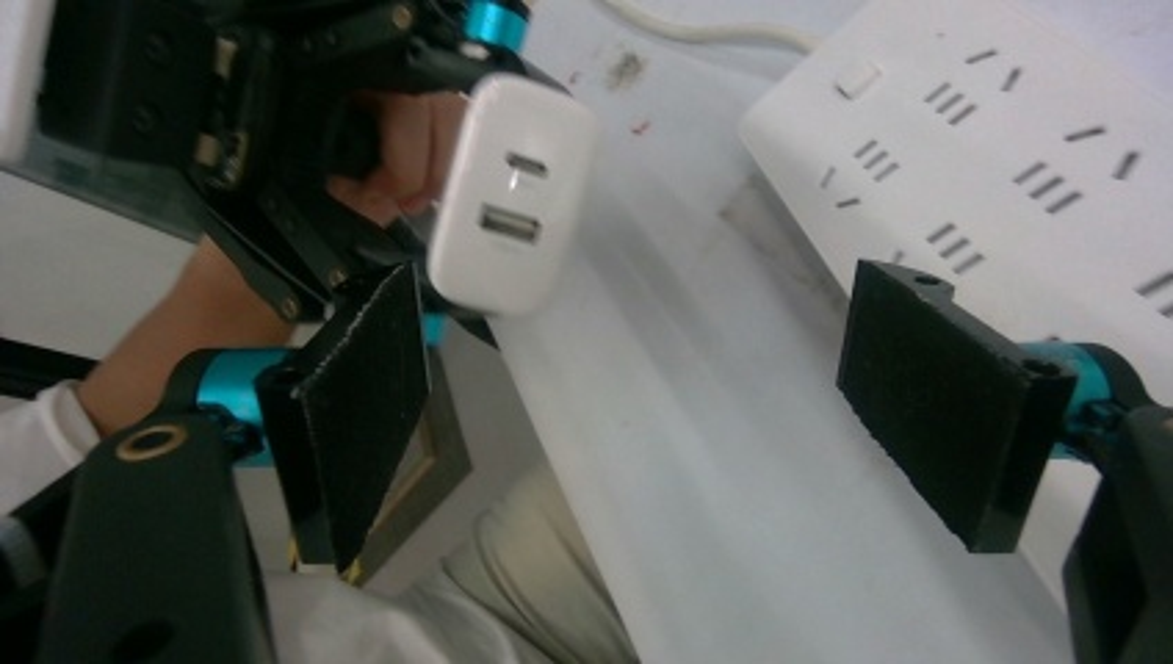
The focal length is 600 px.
- If the wrist camera were rolled a half turn about its viewing axis before the shot, which side of the power strip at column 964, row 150 would the white charger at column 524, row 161 appear on, left or right?
A: left B: right
- B
- To avoid crossing, the arm entering from the image's left edge should take which object, the white charger or the power strip?
A: the white charger B: the power strip
- A
